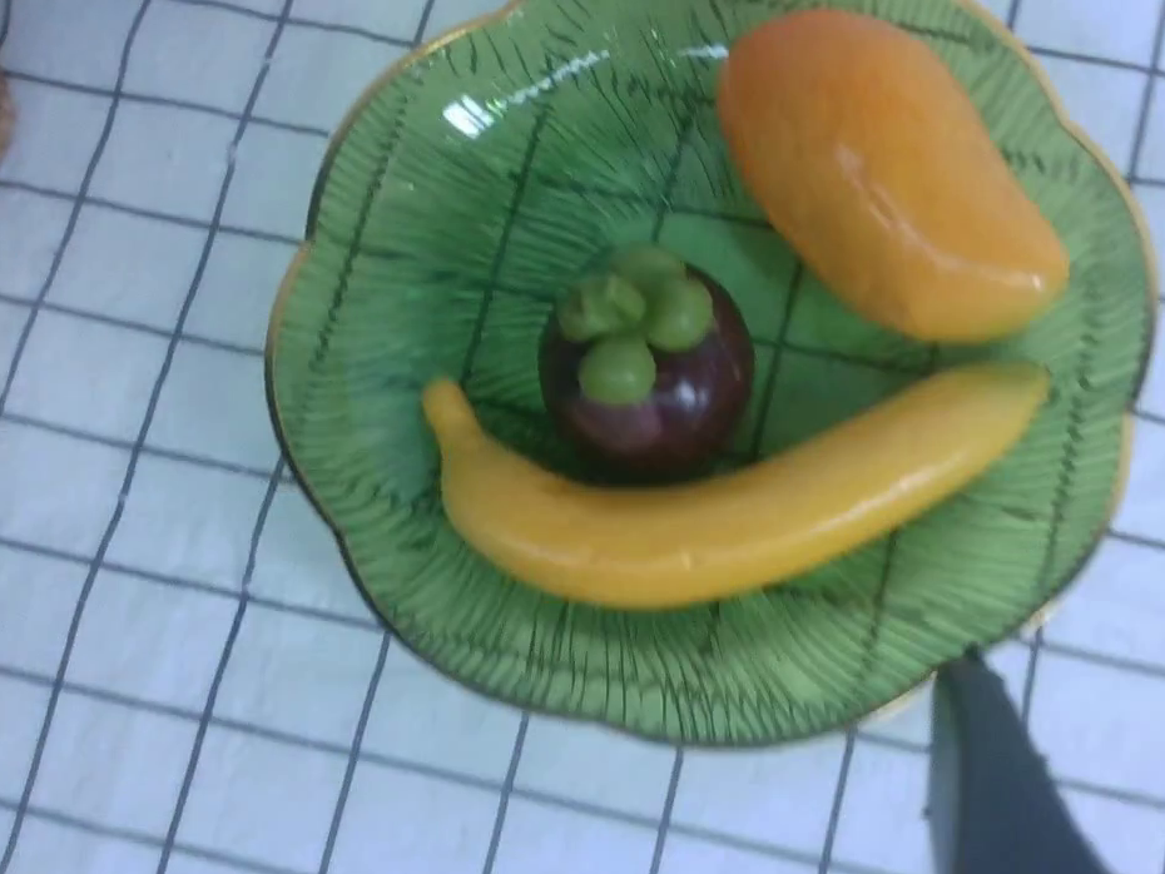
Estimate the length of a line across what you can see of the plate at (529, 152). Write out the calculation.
True size ≈ 24.8 cm
Opposite edges: (267, 373), (1143, 373)
Apparent size = 1143 - 267 = 876 px
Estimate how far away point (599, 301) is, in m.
0.30
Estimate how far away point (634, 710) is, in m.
0.32
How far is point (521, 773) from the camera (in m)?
0.34
